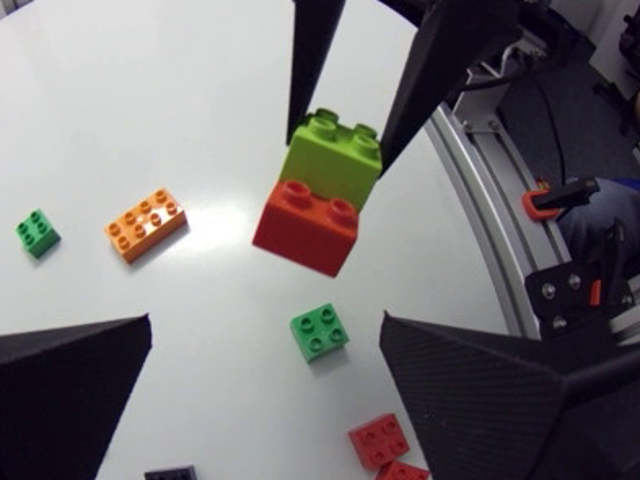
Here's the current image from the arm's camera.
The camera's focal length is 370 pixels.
What depth does the camera see the dark green square brick @ (318, 329) at, in m? Just the number. 0.253
Estimate the distance from the camera to the surface at (74, 322). In m, please. Just the number. 0.240
What distance separates the dark green square brick @ (318, 329) from the surface at (65, 397), in m? Just the number. 0.205
